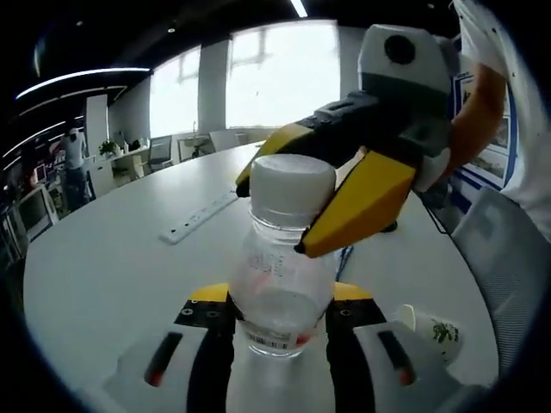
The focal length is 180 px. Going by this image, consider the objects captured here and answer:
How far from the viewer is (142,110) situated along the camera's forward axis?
3096mm

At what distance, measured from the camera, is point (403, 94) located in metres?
0.09

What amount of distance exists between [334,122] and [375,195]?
0.203ft

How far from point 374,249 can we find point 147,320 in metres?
0.37

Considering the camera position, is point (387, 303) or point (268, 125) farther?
point (268, 125)

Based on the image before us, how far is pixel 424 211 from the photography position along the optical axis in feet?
1.41

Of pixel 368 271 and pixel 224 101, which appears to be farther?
pixel 224 101

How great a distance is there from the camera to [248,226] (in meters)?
0.35

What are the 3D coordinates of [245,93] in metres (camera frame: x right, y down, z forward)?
(-0.559, -1.774, 2.456)

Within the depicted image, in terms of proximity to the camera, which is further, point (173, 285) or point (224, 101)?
point (224, 101)

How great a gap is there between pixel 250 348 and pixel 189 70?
4.04m

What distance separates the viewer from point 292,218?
6.6cm

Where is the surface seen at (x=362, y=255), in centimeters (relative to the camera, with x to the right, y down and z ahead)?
(13.8, 8.6, 27.6)

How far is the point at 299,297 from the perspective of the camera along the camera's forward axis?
74mm

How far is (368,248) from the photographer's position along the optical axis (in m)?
0.29

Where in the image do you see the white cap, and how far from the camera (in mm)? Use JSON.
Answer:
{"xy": [293, 184], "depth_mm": 61}

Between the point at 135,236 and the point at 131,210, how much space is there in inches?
6.74

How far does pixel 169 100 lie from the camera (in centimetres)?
285.2
